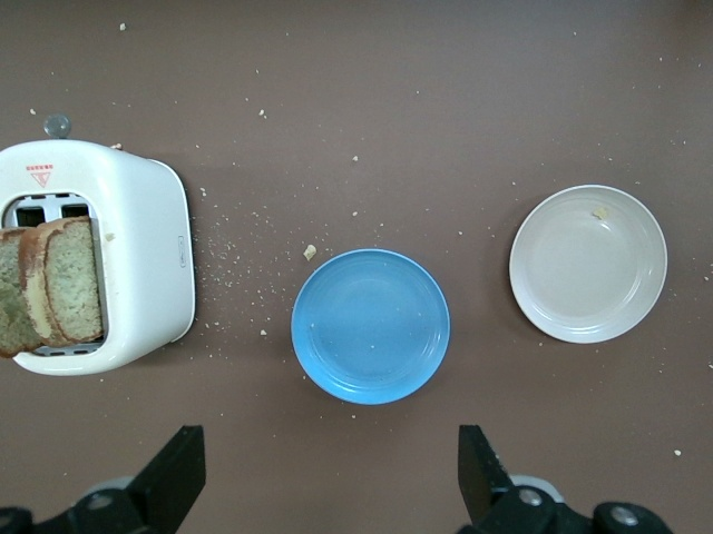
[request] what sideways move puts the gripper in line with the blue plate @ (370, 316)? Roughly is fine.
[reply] 2 cm right
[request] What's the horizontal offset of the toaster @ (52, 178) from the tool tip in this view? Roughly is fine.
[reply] 27 cm left
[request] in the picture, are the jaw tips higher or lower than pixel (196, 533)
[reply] higher
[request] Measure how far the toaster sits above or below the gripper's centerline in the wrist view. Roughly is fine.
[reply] 13 cm up
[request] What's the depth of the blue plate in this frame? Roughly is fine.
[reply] 56 cm
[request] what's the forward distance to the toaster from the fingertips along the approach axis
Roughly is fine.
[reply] 24 cm
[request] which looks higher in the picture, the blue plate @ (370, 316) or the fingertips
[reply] the blue plate @ (370, 316)
